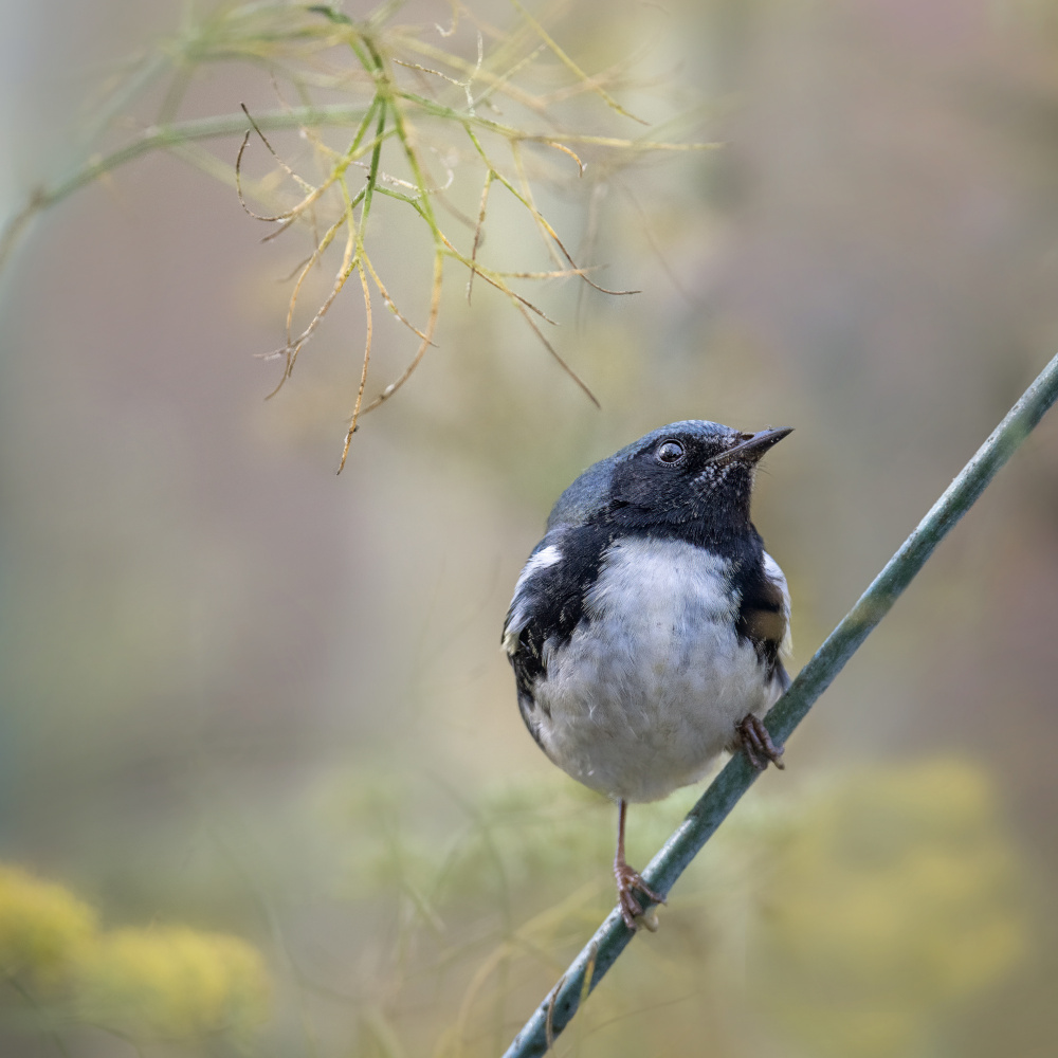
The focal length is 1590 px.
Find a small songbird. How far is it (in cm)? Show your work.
Position in the image: (651, 623)
Endpoints: (630, 928), (685, 424)
Span in pixels = √((685 - 630)² + (928 - 424)²) = 507 px
Actual span ≈ 8.0 cm
Distance = focal length · actual span / span in pixels = 1590 · 8.0 / 507 = 25.1 cm
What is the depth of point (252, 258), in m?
0.337
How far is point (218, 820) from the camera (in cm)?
33.1
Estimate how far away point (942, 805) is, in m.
0.291
